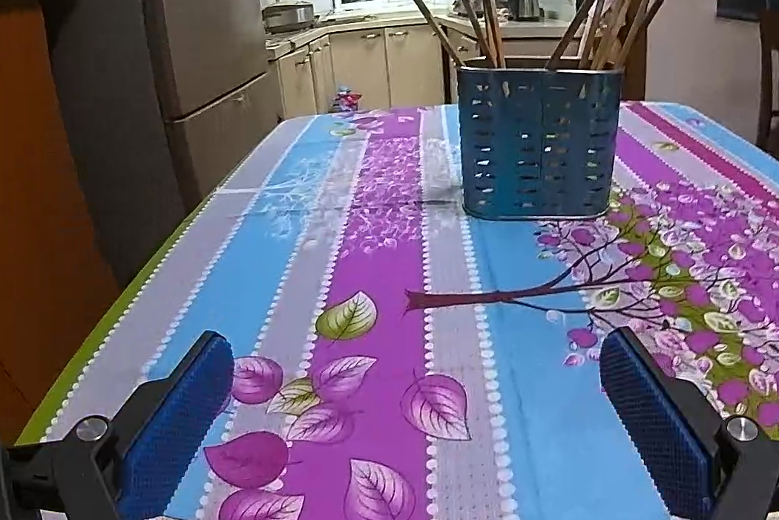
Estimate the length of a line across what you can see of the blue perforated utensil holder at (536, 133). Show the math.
True size ≈ 14.3 cm
Edges: (460, 139), (615, 136)
Size in pixels = √((615 - 460)² + (139 - 136)²) = 155 px
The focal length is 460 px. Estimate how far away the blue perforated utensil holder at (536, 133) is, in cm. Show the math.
Depth = focal length × true size / size in pixels = 460 × 14.3 / 155 = 42.4 cm
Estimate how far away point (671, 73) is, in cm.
150.1
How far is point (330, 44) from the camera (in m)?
3.07
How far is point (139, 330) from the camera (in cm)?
30.6
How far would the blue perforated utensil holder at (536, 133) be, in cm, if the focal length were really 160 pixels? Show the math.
Depth = focal length × true size / size in pixels = 160 × 14.3 / 155 = 14.8 cm
